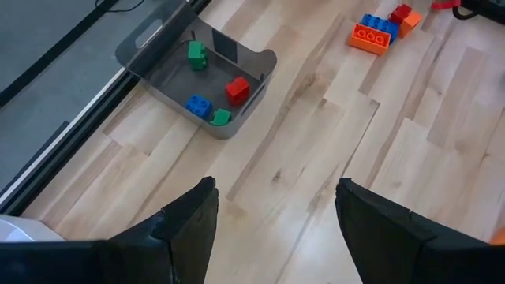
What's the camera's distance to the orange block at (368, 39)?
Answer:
About 43.7 cm
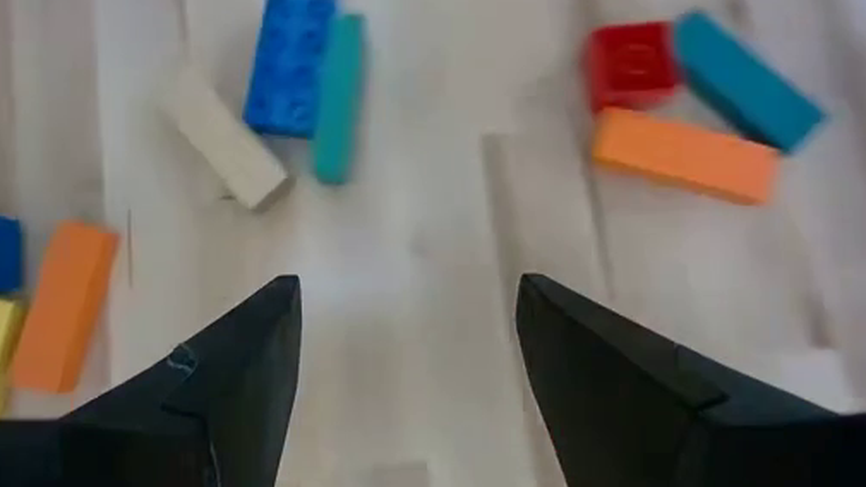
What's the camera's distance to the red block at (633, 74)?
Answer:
About 23.1 cm
